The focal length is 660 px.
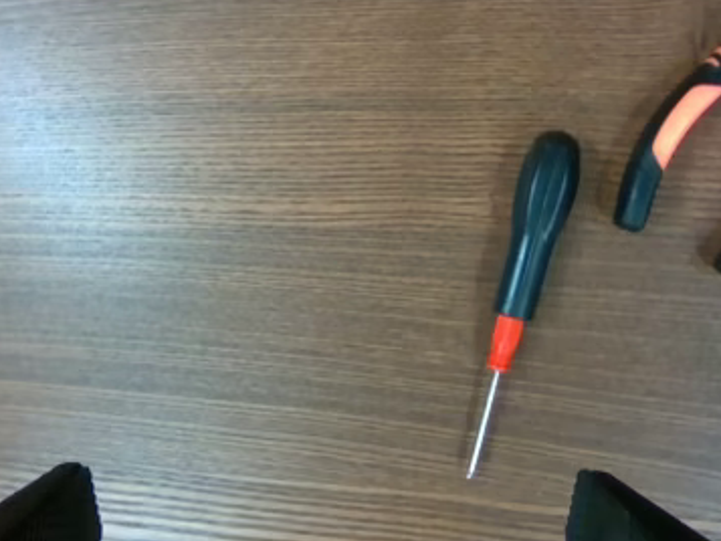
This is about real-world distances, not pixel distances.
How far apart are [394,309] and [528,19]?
135 mm

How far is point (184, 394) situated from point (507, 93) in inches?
7.87

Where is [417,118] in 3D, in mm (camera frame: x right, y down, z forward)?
(24, -66, 284)

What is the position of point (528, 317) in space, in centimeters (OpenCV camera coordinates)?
(6.7, 1.9, 26.8)

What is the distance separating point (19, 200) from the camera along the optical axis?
31.7 cm

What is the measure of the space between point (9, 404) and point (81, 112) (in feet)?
0.50

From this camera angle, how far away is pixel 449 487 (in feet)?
0.96

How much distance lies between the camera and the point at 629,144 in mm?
271

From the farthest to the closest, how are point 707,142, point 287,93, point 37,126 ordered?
point 37,126 → point 287,93 → point 707,142

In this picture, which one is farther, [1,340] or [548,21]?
[1,340]

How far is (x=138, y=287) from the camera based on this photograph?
0.31 meters

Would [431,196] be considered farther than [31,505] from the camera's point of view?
Yes

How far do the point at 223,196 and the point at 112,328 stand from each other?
85mm

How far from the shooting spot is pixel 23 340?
32.1cm

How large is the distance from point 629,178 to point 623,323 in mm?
60

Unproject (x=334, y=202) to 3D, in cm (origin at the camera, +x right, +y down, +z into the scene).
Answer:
(-1.2, -3.0, 29.2)

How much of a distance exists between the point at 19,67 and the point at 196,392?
0.600 feet

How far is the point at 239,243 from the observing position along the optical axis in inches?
11.82

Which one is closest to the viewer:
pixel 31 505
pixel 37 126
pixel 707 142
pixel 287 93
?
pixel 31 505

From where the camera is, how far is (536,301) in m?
0.27

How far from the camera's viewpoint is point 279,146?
29.5cm

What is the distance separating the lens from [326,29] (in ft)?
0.95

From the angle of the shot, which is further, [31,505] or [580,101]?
[580,101]
